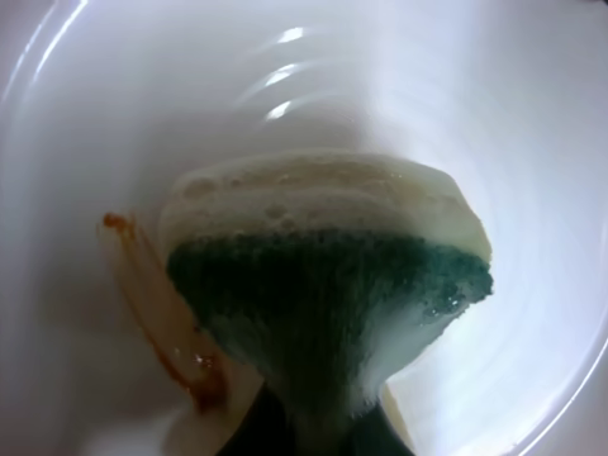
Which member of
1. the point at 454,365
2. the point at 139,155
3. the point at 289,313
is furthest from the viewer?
the point at 454,365

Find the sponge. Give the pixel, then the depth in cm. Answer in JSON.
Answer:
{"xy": [327, 291], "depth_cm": 6.6}

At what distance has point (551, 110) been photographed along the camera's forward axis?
105 millimetres

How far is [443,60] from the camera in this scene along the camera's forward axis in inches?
3.85

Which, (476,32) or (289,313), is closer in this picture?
(289,313)

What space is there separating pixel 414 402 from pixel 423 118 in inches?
2.96

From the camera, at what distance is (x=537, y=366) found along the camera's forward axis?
4.57 inches

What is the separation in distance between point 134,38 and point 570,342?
5.39 inches

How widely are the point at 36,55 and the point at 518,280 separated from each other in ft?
0.408

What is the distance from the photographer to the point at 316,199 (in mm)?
69

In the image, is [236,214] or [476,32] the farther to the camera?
[476,32]

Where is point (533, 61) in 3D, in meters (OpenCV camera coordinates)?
(0.058, -0.042, 0.102)

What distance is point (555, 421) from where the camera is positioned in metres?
0.119

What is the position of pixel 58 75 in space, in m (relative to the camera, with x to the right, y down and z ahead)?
(-0.048, -0.030, 0.082)

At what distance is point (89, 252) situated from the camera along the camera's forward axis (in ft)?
0.292

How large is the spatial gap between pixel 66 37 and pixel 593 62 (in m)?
0.124

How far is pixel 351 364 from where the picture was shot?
0.224ft

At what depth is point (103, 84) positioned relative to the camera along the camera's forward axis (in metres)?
0.084
